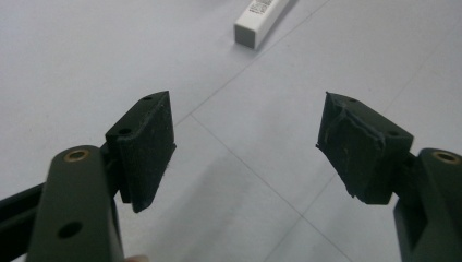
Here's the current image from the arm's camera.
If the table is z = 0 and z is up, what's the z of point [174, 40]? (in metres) 0.000
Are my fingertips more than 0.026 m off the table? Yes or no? yes
